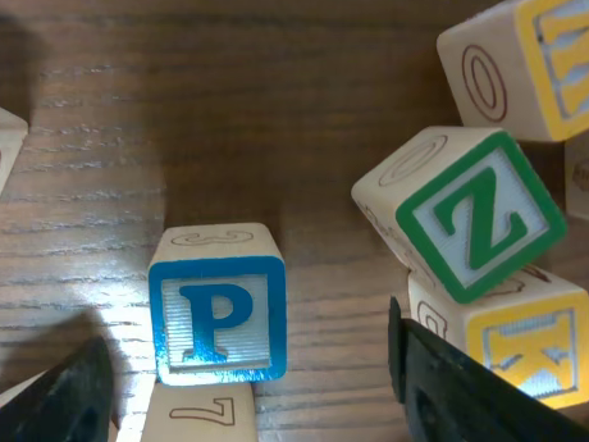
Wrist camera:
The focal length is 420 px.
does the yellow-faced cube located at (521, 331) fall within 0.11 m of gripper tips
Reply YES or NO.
YES
